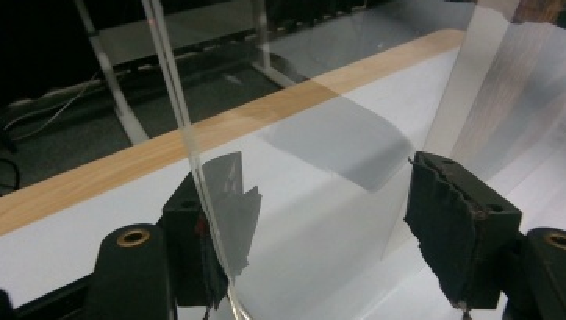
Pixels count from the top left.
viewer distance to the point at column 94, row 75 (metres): 1.802
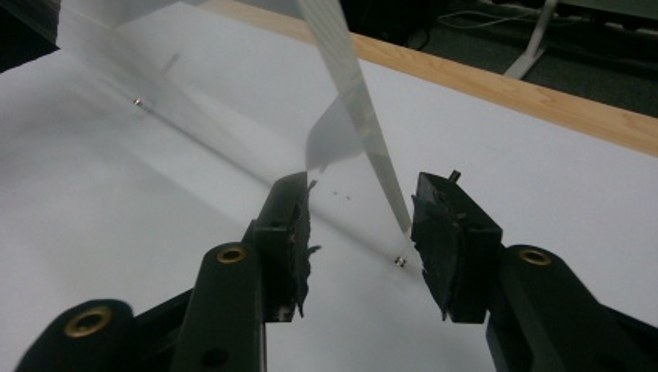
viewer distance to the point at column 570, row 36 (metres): 1.593
